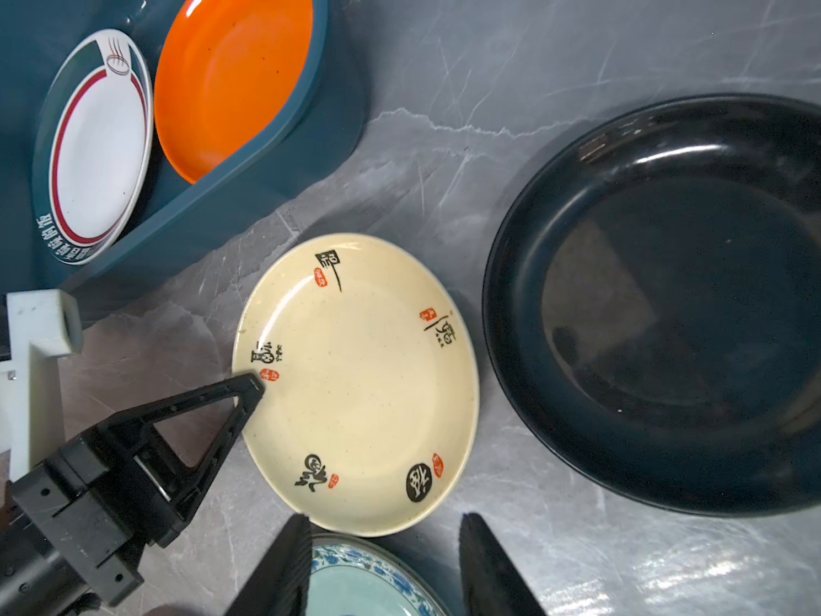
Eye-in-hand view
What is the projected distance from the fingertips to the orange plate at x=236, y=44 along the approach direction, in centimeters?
around 25.4 centimeters
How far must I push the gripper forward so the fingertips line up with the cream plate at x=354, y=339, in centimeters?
around 12.8 centimeters
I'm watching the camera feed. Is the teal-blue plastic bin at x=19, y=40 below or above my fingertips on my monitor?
above
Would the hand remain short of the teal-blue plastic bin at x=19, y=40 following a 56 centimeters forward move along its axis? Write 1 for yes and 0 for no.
0
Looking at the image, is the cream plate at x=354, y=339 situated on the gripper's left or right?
left
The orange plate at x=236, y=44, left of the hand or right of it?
left
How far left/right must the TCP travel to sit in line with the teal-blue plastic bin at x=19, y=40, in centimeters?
left by 29.1 centimeters
